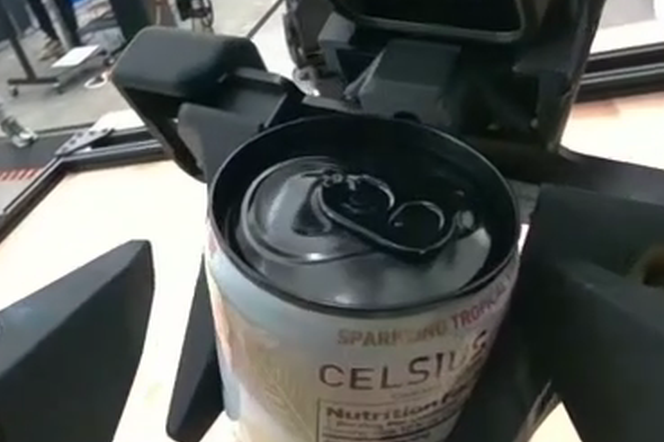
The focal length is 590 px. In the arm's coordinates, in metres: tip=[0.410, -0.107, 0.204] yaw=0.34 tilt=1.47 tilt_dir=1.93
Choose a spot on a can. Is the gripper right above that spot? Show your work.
Can: pixel (366, 221)
Going straight down, the gripper lands at: (339, 266)
Error right in the picture ≈ 0.006 m
Error up in the picture ≈ -0.010 m, after correcting for the viewing angle (in raw pixels, the point is above the landing spot)
Picture right, in the arm's axes = (cos(yaw), sin(yaw)) = (cos(0.34), sin(0.34)) = (0.943, 0.333)
Picture up, in the arm's axes = (-sin(yaw), cos(yaw)) = (-0.333, 0.943)
Move = error right × picture right + error up × picture up = 0.006 × (0.943, 0.333) + (-0.010) × (-0.333, 0.943) = (0.009, -0.007) m
New position = tip + move = (0.410, -0.107) + (0.009, -0.007) = (0.419, -0.114) m
Length of the move = √(0.009² + (-0.007)²) = 0.011 m
Lined up (within 0.02 m)? 0.011 < 0.02, so yes
